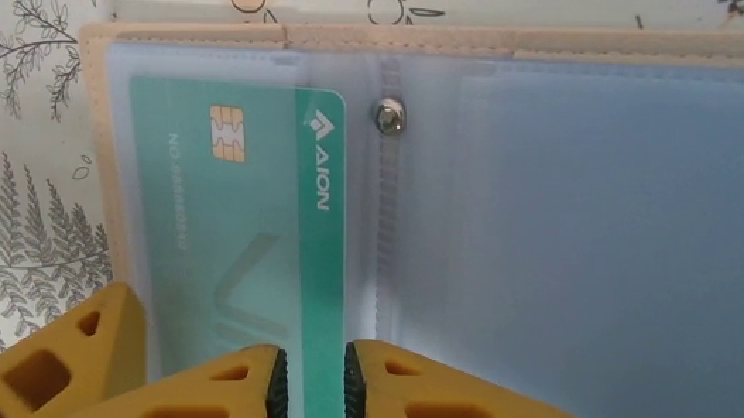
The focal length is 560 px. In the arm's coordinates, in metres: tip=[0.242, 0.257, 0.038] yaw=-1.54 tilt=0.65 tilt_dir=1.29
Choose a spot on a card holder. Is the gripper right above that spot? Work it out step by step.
Card holder: at (595, 253)
Going straight down, the gripper lands at: (369, 324)
Error right in the image ≈ 0.036 m
Error up in the image ≈ 0.020 m
Image right, in the arm's axes = (cos(yaw), sin(yaw)) = (cos(-1.54), sin(-1.54)) = (0.031, -1.000)
Image up, in the arm's axes = (-sin(yaw), cos(yaw)) = (1.000, 0.031)
Move = error right × image right + error up × image up = 0.036 × (0.031, -1.000) + 0.020 × (1.000, 0.031) = (0.021, -0.035) m
Target = tip + move = (0.242, 0.257) + (0.021, -0.035) = (0.263, 0.222) m
Length of the move = √(0.021² + (-0.035)²) = 0.041 m
Lined up (within 0.02 m)? 0.041 ≥ 0.02, so no
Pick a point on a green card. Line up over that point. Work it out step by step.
Green card: at (235, 239)
Going straight down, the gripper lands at: (369, 324)
Error right in the image ≈ -0.023 m
Error up in the image ≈ 0.016 m
Image right, in the arm's axes = (cos(yaw), sin(yaw)) = (cos(-1.54), sin(-1.54)) = (0.031, -1.000)
Image up, in the arm's axes = (-sin(yaw), cos(yaw)) = (1.000, 0.031)
Move = error right × image right + error up × image up = -0.023 × (0.031, -1.000) + 0.016 × (1.000, 0.031) = (0.015, 0.023) m
Target = tip + move = (0.242, 0.257) + (0.015, 0.023) = (0.257, 0.280) m
Length of the move = √(0.015² + 0.023²) = 0.027 m
Already lined up (within 0.02 m)? 0.027 ≥ 0.02, so no
